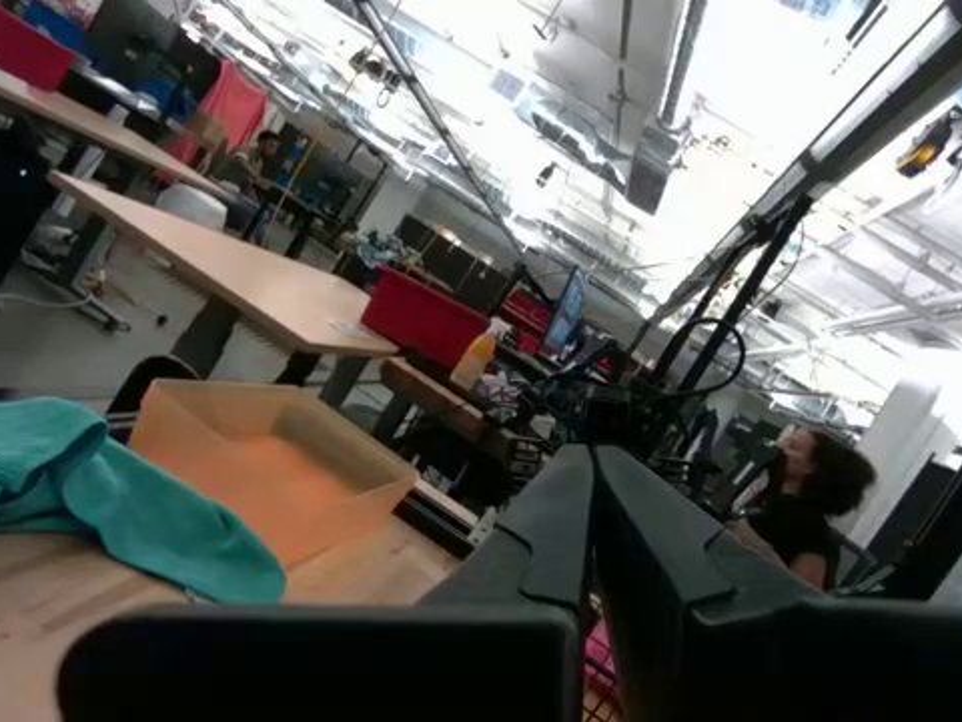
Q: distance camera the turquoise towel at (5, 468)
A: roughly 35.7cm
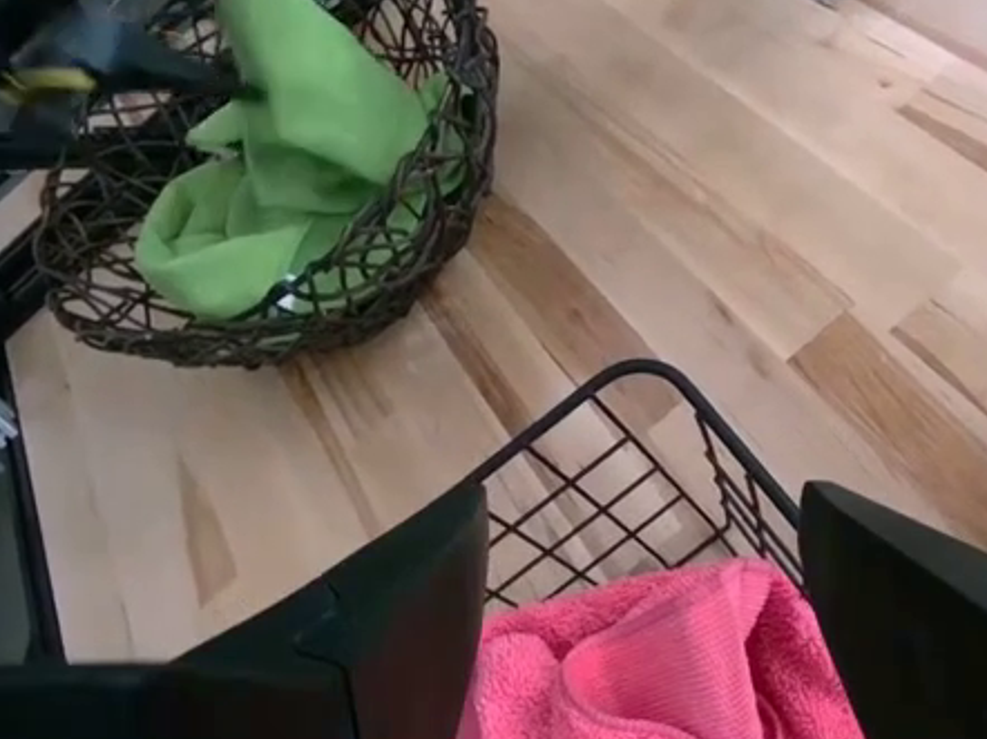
Q: distance camera the pink towel at (657, 682)
A: roughly 24.6cm
